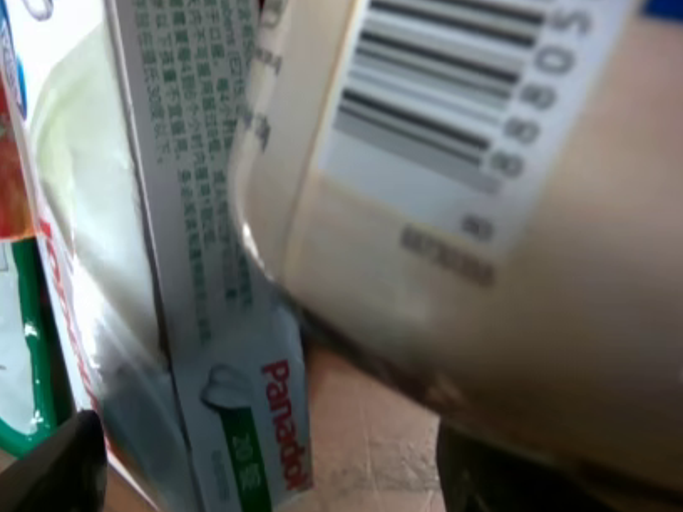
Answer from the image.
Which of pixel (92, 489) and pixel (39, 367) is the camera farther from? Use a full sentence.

Between pixel (92, 489) and pixel (39, 367), the object deeper in the scene is pixel (39, 367).

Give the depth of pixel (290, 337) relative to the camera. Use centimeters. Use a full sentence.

In this image, the depth of pixel (290, 337) is roughly 8.8 cm.

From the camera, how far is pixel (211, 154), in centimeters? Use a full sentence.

Relative to the camera, pixel (211, 154) sits at a depth of 7.1 cm.

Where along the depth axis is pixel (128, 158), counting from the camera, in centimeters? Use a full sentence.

The distance between the lens and pixel (128, 158) is 6.6 cm.

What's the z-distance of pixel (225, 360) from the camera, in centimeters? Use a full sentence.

The camera is separated from pixel (225, 360) by 8.2 cm.

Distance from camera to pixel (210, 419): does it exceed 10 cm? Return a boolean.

false

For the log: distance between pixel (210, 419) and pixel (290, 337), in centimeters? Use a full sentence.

As the crow flies, pixel (210, 419) to pixel (290, 337) is 1.8 cm.

